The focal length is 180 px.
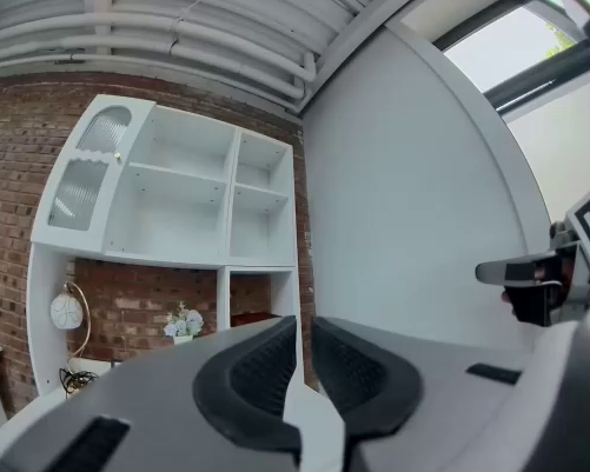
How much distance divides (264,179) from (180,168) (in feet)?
1.574

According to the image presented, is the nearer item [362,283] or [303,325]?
[362,283]

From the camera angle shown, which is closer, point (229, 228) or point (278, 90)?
point (229, 228)

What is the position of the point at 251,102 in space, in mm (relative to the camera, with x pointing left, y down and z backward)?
(377, -1111, -1257)

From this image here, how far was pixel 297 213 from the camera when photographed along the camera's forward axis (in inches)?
48.12

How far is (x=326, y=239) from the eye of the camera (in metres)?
1.094

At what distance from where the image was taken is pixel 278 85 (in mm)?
1049

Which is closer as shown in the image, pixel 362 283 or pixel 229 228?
pixel 229 228

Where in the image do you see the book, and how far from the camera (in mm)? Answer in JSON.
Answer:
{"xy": [250, 318], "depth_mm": 674}

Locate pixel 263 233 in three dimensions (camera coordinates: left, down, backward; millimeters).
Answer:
(176, -13, -979)

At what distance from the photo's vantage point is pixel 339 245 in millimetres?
997

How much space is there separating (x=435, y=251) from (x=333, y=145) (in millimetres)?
921

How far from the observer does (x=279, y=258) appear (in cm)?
85.8

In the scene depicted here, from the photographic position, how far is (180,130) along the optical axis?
2.318 feet

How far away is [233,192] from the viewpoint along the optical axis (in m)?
0.688

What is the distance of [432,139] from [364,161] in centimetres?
37.7

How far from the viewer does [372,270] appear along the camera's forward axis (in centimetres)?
80.1

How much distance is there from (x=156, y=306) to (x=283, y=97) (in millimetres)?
1635
